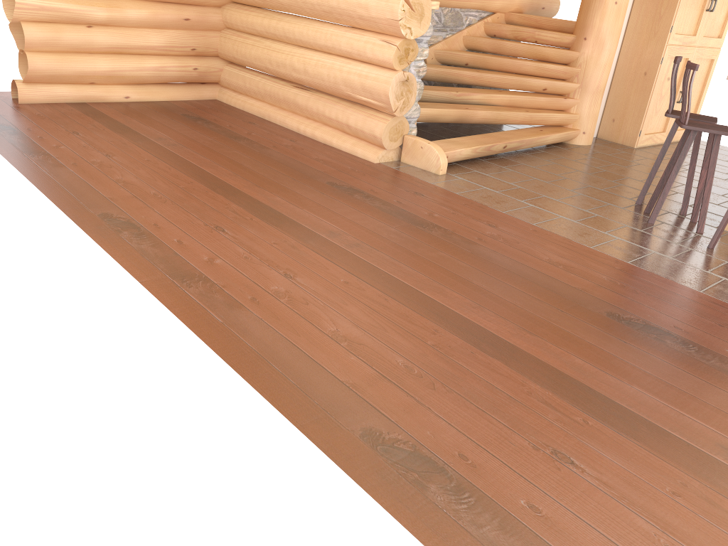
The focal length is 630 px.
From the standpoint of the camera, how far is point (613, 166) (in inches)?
287

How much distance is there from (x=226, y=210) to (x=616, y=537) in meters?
3.32

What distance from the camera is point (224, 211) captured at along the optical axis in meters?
4.51

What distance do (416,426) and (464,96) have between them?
5.61m

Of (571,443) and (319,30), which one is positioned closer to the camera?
(571,443)

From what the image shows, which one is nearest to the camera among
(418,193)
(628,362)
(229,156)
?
(628,362)

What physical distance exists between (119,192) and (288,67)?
302 centimetres

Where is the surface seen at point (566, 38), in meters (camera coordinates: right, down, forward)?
(2.55, -2.95, 7.92)

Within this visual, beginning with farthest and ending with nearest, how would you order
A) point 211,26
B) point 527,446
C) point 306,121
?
point 211,26 → point 306,121 → point 527,446

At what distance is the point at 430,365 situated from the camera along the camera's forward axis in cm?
298

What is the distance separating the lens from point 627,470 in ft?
8.06

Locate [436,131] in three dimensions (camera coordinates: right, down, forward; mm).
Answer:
(914, -1770, 7909)

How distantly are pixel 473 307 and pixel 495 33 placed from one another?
5.91 meters

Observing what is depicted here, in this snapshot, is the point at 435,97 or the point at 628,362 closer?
the point at 628,362

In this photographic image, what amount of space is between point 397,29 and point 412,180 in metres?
1.36

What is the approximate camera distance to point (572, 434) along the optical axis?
2.63 m

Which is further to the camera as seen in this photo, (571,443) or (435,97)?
(435,97)

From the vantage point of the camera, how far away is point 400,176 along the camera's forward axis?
5.87 metres

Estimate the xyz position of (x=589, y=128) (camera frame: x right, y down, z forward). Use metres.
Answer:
(2.91, -1.87, 8.16)

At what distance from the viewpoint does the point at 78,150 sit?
5438 millimetres

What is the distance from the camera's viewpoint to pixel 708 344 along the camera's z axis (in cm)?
351

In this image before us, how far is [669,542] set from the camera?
2148mm

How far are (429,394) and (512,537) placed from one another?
79 centimetres
